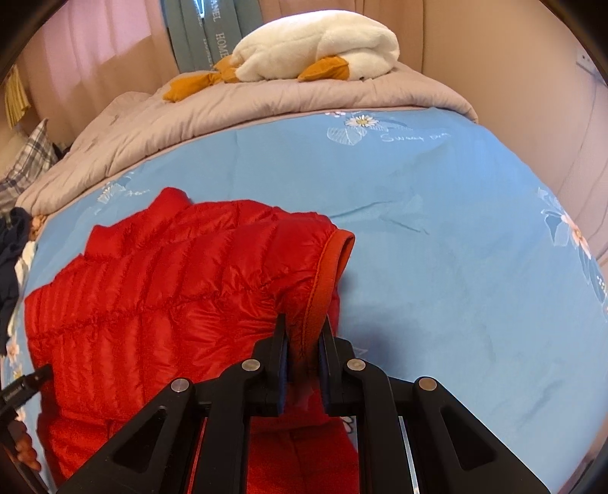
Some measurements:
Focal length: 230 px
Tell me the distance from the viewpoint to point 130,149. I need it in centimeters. Maybe 41.5 cm.
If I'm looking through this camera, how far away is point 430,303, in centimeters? Roughly 18.2 cm.
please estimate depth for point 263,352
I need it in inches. The camera is 3.3 in from point 263,352.
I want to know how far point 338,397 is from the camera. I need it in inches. Roughly 2.5 in from the viewpoint.
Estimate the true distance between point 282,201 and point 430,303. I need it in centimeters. Roughly 19.6 cm.
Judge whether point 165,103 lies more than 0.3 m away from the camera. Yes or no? yes
